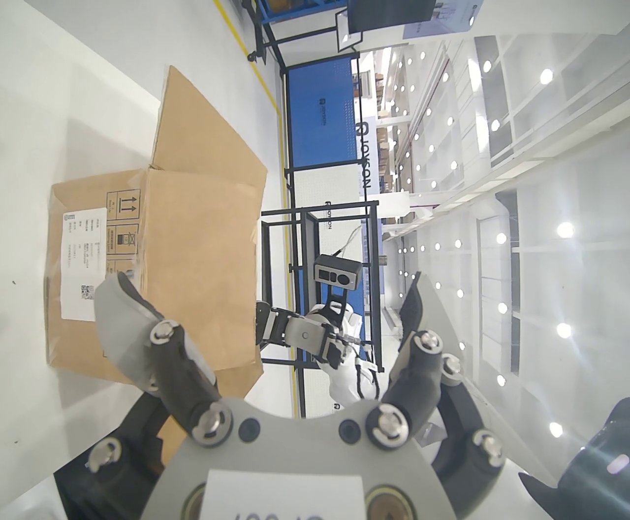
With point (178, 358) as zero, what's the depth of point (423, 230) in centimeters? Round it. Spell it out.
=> six hundred fifty-two centimetres
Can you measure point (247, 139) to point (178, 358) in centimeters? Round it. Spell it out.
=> two hundred fifty-four centimetres
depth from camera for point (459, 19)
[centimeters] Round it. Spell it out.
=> two hundred fifty-two centimetres
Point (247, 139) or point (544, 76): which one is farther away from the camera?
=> point (544, 76)
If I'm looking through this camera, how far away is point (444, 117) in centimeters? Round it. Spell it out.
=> four hundred sixty-seven centimetres
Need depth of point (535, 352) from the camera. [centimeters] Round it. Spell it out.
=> three hundred eighty-nine centimetres
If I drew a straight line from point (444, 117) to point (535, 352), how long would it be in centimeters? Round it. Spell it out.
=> four hundred eighty-one centimetres
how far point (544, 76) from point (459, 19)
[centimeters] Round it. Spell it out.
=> one hundred eighty centimetres
